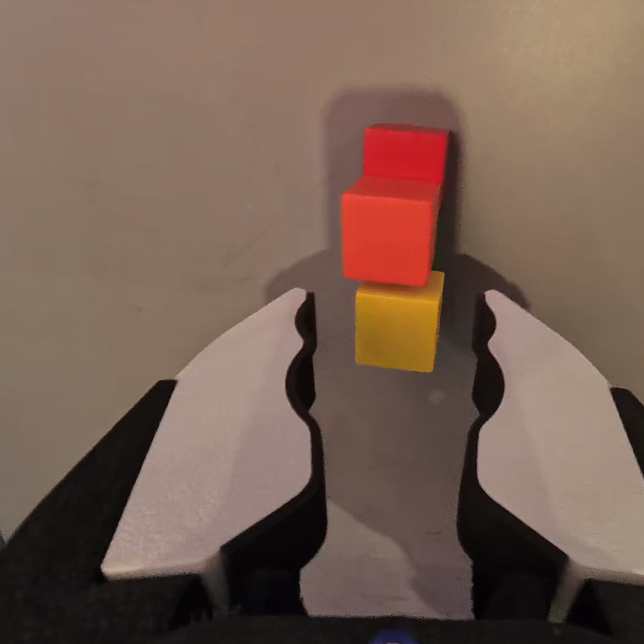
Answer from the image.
Input: Give an estimate of the distance between the orange cube at (388, 232) and the small yellow wooden cube at (398, 323). Give it in millimeters. A rough figure will do.
Output: 28 millimetres
Input: Between the orange cube at (388, 232) and point (272, 344), what's closest to the camera?
Output: Point (272, 344)
Input: What's the range from the camera to the small yellow wooden cube at (398, 323), in millimeters? A rough figure will do.
Output: 142 millimetres
Input: Say how far point (390, 323) is from point (631, 116). Give it in millimeters. A rough figure will do.
Output: 103 millimetres
Input: Does point (355, 422) appear deeper in the image than point (390, 323)?
Output: Yes
Input: Between point (122, 181) and point (272, 344), what's the distance, in millimeters? A rough figure will do.
Output: 135 millimetres
